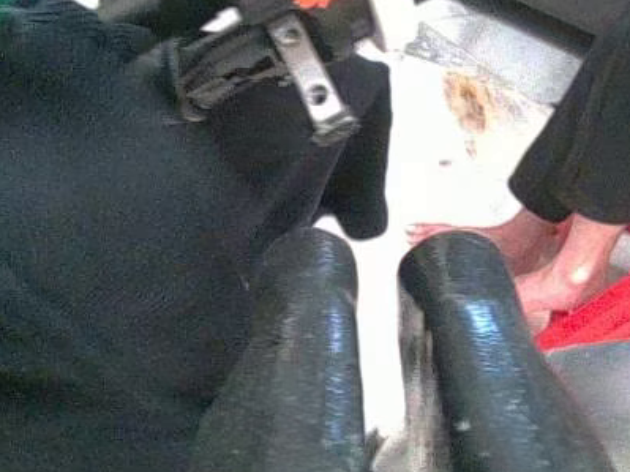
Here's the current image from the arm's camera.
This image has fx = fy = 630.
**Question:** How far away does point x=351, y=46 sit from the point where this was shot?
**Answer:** 204mm

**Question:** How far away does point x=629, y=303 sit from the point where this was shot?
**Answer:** 831mm

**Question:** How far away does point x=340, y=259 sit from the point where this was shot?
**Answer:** 102mm

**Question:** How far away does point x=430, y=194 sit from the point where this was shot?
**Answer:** 1091mm

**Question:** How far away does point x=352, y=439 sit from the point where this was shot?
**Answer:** 69mm

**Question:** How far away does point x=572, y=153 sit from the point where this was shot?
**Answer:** 820mm

